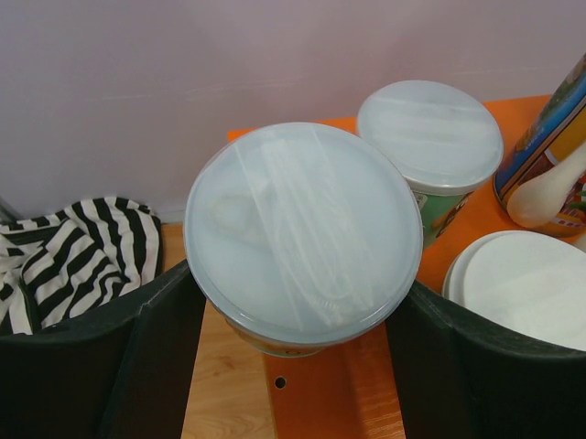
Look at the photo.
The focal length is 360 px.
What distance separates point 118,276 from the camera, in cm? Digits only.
52.4

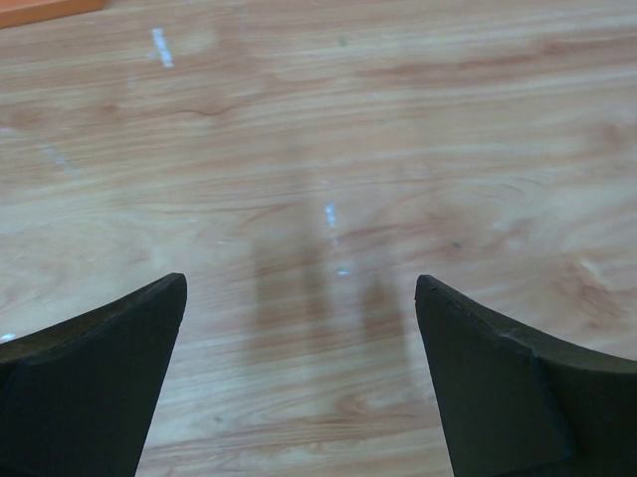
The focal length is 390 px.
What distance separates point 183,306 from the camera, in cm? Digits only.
15.2

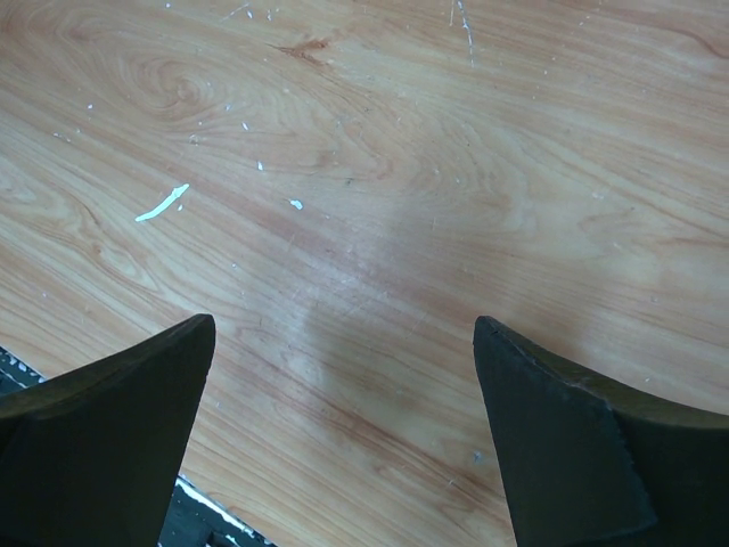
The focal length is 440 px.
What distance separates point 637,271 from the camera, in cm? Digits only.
15.8

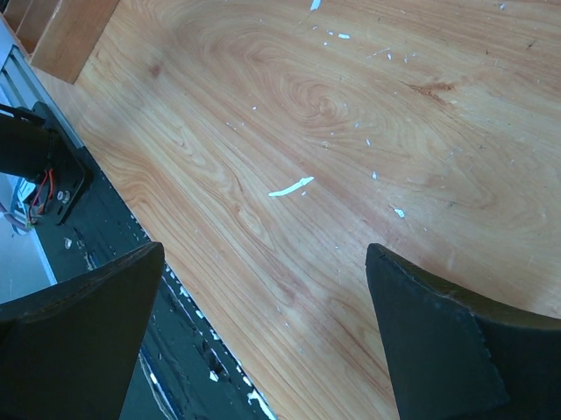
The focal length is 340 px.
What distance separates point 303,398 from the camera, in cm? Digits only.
19.2

